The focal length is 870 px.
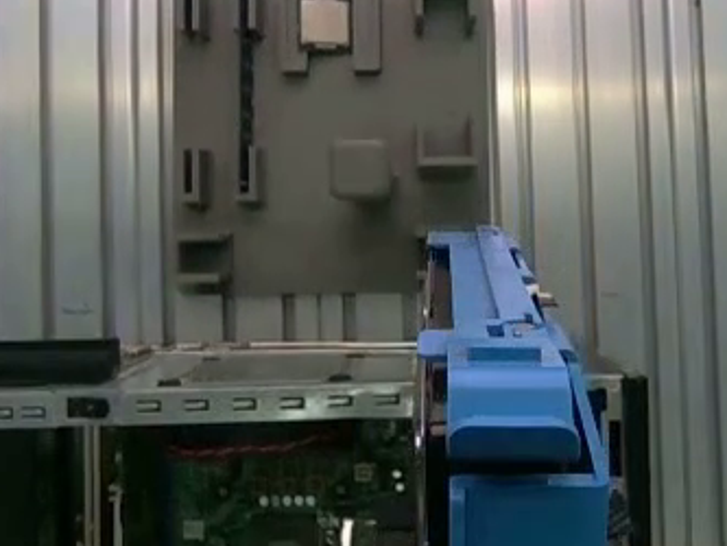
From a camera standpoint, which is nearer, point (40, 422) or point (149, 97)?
point (40, 422)

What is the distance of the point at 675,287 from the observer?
0.565 meters

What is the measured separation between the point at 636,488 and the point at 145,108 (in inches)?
15.40

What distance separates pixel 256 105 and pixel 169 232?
103mm

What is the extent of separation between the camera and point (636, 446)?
401mm

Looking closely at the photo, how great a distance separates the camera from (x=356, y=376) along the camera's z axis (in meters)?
0.430

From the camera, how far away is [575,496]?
113 millimetres

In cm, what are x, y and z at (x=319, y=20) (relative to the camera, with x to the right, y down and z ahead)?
(-2.8, -16.4, 55.8)

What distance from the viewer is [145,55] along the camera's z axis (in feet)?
1.923

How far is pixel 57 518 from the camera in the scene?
1.893 feet

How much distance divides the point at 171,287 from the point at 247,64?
155 millimetres

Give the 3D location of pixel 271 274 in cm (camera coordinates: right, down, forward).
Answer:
(-5.9, 0.0, 57.4)

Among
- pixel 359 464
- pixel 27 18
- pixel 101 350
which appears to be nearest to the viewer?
pixel 101 350

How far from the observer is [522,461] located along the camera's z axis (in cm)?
11.5

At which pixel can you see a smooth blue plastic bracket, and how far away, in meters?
[514,509], 0.114 meters

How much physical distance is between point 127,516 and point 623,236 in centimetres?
34.9

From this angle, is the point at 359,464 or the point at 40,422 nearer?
the point at 40,422

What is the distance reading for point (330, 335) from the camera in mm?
582
